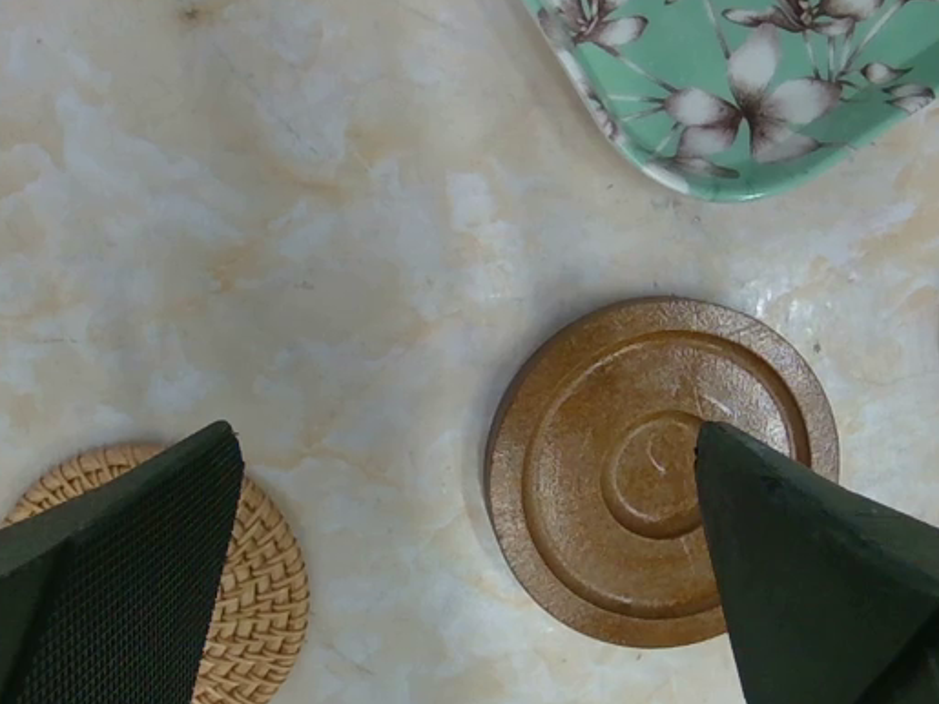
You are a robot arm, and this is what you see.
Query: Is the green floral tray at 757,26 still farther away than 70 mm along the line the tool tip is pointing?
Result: Yes
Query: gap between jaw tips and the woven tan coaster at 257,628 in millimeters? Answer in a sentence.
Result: The gap between the jaw tips and the woven tan coaster at 257,628 is about 133 mm.
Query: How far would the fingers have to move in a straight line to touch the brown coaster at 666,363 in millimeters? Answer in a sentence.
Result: The distance from the fingertips to the brown coaster at 666,363 is 106 mm.
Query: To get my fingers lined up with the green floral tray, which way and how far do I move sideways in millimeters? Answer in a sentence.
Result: The lateral offset of the green floral tray from the gripper fingertips is 85 mm right.
